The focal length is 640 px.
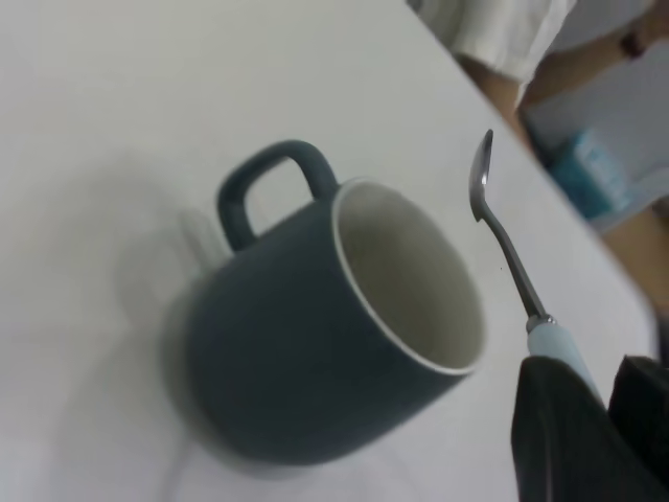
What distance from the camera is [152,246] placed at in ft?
0.890

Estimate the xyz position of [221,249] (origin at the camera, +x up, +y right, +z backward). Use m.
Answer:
(0.004, -0.056, -0.298)

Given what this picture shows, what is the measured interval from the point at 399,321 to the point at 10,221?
0.151 meters

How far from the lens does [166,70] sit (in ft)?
1.129

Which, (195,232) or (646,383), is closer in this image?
(646,383)

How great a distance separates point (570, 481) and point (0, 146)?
24.0cm

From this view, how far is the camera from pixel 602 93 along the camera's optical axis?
54.99 inches

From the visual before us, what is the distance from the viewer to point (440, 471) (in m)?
0.328

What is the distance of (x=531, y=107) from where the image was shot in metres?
1.419

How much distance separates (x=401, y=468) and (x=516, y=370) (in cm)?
16.6

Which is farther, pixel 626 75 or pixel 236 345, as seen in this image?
pixel 626 75

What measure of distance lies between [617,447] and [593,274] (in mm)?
624

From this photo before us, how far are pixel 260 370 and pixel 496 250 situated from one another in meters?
0.346

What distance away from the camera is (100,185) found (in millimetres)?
270

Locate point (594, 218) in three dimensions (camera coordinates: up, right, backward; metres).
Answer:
(0.089, 0.551, -1.406)

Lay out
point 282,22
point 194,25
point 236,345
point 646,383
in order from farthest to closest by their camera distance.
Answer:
point 282,22 > point 194,25 > point 236,345 > point 646,383

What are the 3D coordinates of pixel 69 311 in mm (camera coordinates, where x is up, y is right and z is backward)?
(-19, -97, -230)

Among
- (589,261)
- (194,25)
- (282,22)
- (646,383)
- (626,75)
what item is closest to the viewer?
(646,383)

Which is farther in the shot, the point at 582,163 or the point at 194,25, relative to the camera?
the point at 582,163

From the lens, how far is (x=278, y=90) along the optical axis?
0.413 metres

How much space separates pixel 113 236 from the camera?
26.0 cm

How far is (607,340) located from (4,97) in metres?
0.539

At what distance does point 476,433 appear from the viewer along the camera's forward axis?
36.9 centimetres
